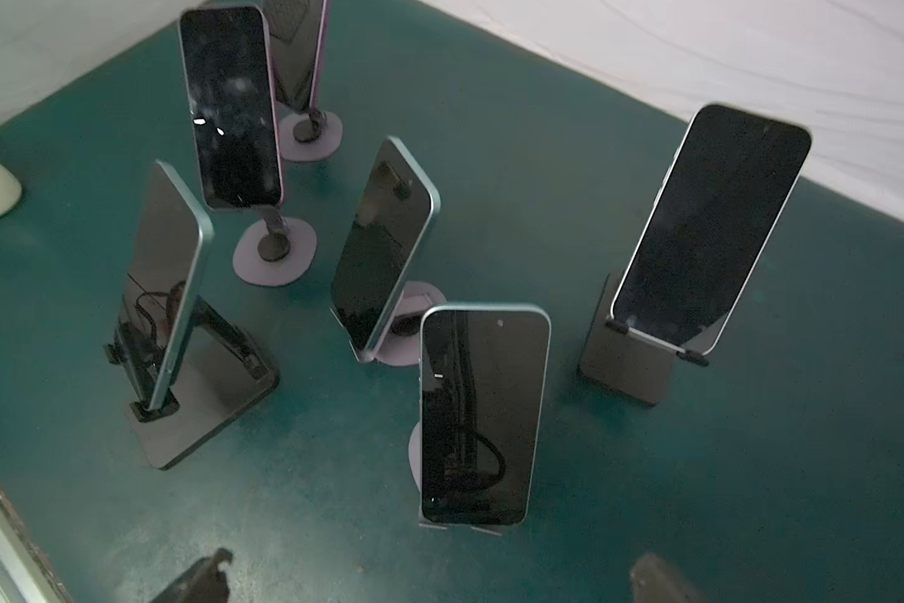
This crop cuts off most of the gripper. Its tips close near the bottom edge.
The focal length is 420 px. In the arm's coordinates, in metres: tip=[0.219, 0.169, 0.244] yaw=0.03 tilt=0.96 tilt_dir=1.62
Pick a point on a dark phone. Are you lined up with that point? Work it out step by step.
Dark phone: pixel (224, 34)
Going straight down, the gripper lands at: (435, 581)
Error right in the image ≈ -0.165 m
Error up in the image ≈ 0.362 m
Image right, in the arm's axes = (cos(yaw), sin(yaw)) = (cos(0.03), sin(0.03)) = (1.000, 0.030)
Image up, in the arm's axes = (-sin(yaw), cos(yaw)) = (-0.030, 1.000)
Move = error right × image right + error up × image up = -0.165 × (1.000, 0.030) + 0.362 × (-0.030, 1.000) = (-0.176, 0.357) m
Goal = tip + move = (0.219, 0.169) + (-0.176, 0.357) = (0.043, 0.526) m
Length of the move = √((-0.176)² + 0.357²) = 0.398 m
Lined up (within 0.02 m)? 0.398 ≥ 0.02, so no
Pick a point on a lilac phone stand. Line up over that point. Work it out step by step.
Lilac phone stand: pixel (278, 243)
Going straight down, the gripper lands at: (435, 581)
Error right in the image ≈ -0.157 m
Error up in the image ≈ 0.285 m
Image right, in the arm's axes = (cos(yaw), sin(yaw)) = (cos(0.03), sin(0.03)) = (1.000, 0.030)
Image up, in the arm's axes = (-sin(yaw), cos(yaw)) = (-0.030, 1.000)
Move = error right × image right + error up × image up = -0.157 × (1.000, 0.030) + 0.285 × (-0.030, 1.000) = (-0.166, 0.280) m
Goal = tip + move = (0.219, 0.169) + (-0.166, 0.280) = (0.053, 0.449) m
Length of the move = √((-0.166)² + 0.280²) = 0.326 m
Already lined up (within 0.02 m)? 0.326 ≥ 0.02, so no
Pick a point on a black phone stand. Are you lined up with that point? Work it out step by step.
Black phone stand: pixel (622, 362)
Going straight down, the gripper lands at: (435, 581)
Error right in the image ≈ 0.162 m
Error up in the image ≈ 0.155 m
Image right, in the arm's axes = (cos(yaw), sin(yaw)) = (cos(0.03), sin(0.03)) = (1.000, 0.030)
Image up, in the arm's axes = (-sin(yaw), cos(yaw)) = (-0.030, 1.000)
Move = error right × image right + error up × image up = 0.162 × (1.000, 0.030) + 0.155 × (-0.030, 1.000) = (0.157, 0.160) m
Goal = tip + move = (0.219, 0.169) + (0.157, 0.160) = (0.376, 0.329) m
Length of the move = √(0.157² + 0.160²) = 0.224 m
Lined up (within 0.02 m)? 0.224 ≥ 0.02, so no
